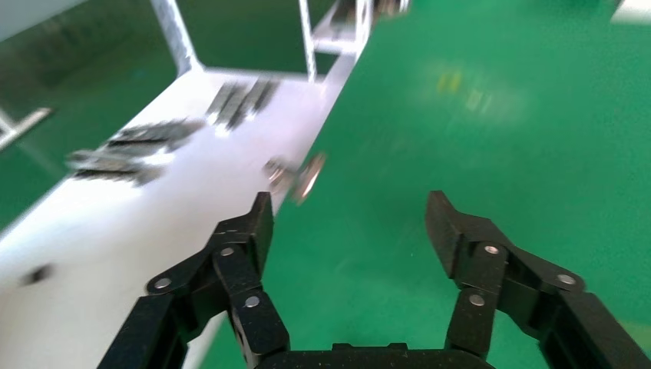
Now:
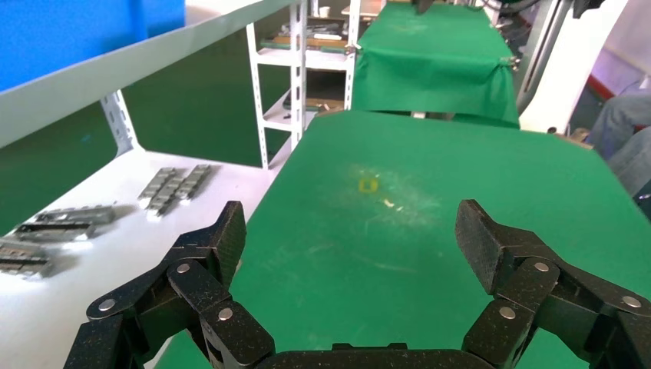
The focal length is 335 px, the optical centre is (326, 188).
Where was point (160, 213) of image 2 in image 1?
[228, 127]
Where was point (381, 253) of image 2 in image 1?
[464, 151]
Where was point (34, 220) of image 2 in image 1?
[119, 136]
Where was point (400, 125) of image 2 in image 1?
[474, 24]
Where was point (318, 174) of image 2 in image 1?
[388, 77]
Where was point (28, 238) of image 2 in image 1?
[117, 152]
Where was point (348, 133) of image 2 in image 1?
[416, 35]
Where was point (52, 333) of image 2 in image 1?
[153, 231]
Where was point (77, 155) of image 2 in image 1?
[133, 90]
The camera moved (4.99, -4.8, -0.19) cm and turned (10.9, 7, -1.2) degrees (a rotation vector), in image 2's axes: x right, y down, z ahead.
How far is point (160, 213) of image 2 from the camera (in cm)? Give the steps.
In image 1: (228, 127)
Lens distortion: small
Corrected for the turn = (228, 127) rotated by (-10.9, -7, 1.2) degrees = (184, 188)
Shift in y = 188 − 213 = -25 px
Pixels from centre = 188 − 188 = 0 px
Depth = (focal length × move down − pixels from centre × move ahead) / shift = (335 × (-4.8) − 0 × (-0.19)) / (-25) = (-1608 − 0) / (-25) = -1608 / (-25) = 64.3 cm
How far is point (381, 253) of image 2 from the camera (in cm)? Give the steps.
In image 1: (464, 151)
Lens distortion: small
Corrected for the turn = (464, 151) rotated by (-10.9, -7, 1.2) degrees = (418, 218)
Shift in x = 418 − 381 = 37 px
Pixels from centre = 418 − 326 = 92 px
Depth = (focal length × move right − pixels from centre × move ahead) / shift = (335 × 4.99 − 92 × (-0.19)) / 37 = (1671.65 − (-17.48)) / 37 = 1689.13 / 37 = 45.7 cm
